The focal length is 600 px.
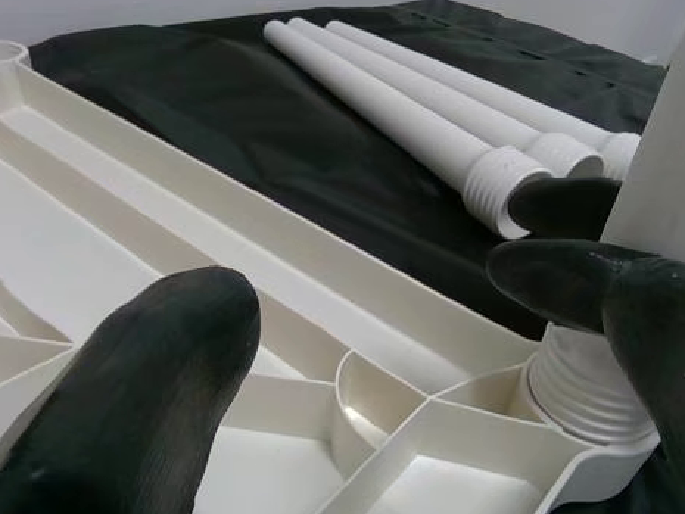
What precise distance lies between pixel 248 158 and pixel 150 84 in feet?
0.395

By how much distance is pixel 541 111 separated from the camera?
399 millimetres

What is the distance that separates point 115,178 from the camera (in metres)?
0.325

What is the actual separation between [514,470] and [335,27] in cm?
44.0

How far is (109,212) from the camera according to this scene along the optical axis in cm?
29.4

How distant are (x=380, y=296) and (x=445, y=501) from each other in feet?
0.329

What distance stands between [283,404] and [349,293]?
0.080 m

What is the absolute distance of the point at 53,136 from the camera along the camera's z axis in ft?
1.168

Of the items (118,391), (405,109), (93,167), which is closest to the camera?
(118,391)

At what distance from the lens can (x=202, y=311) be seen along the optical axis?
8.2cm

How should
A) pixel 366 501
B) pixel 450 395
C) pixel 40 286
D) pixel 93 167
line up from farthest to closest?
pixel 93 167, pixel 40 286, pixel 450 395, pixel 366 501

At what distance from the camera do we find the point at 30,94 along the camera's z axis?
1.239ft

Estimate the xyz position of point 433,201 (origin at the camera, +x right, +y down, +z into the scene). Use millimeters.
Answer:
(55, -34, 352)

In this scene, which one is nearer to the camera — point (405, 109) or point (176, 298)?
point (176, 298)

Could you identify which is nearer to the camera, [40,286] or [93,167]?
[40,286]

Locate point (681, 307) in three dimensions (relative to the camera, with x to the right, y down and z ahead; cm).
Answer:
(4.5, 0.7, 7.4)

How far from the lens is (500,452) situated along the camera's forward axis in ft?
0.656

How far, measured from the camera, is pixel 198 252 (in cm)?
26.7

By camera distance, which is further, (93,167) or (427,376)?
(93,167)

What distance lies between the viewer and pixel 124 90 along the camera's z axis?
16.34 inches

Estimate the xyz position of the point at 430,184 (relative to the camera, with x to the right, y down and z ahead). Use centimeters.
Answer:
(5.6, -4.5, 36.6)

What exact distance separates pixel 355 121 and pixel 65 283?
0.230 meters

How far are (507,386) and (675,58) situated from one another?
129mm
